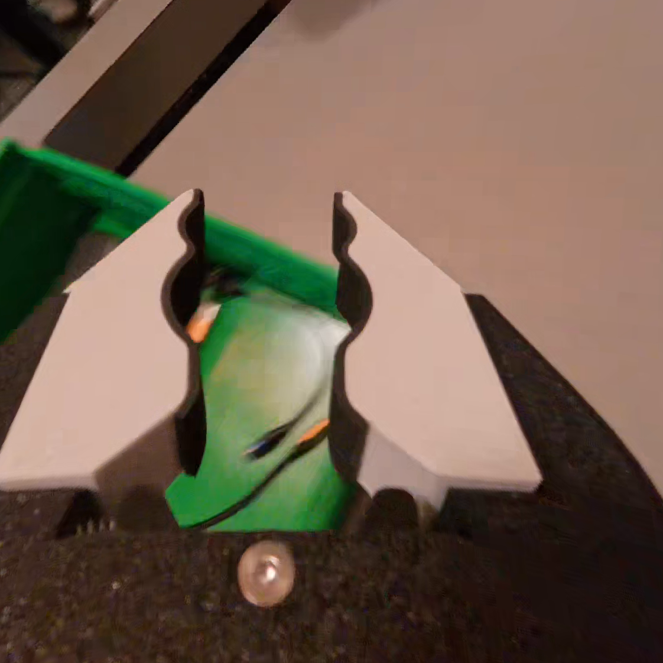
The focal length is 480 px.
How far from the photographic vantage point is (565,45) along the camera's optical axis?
332 millimetres

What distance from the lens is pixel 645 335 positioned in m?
0.298

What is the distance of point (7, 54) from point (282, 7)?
1.654m

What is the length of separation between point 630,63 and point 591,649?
1.263 ft

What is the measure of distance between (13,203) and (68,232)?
2.19 inches

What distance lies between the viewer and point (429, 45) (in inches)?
13.81

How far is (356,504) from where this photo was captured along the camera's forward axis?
312mm

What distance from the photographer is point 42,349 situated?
7.8 centimetres

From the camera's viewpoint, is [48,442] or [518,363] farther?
[518,363]

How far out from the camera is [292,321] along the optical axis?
1.092 ft

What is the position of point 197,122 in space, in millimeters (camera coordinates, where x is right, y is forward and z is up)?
(-116, 377, 183)

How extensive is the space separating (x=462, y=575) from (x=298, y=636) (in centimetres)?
1.8

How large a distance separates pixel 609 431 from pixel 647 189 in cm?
29.5

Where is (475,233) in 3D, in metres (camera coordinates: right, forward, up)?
(0.093, 0.322, 0.068)

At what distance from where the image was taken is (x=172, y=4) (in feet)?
1.336

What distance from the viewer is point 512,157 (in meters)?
0.326

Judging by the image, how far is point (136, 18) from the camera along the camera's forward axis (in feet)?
1.355

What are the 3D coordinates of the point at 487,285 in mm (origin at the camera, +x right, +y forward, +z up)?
(96, 317, 33)
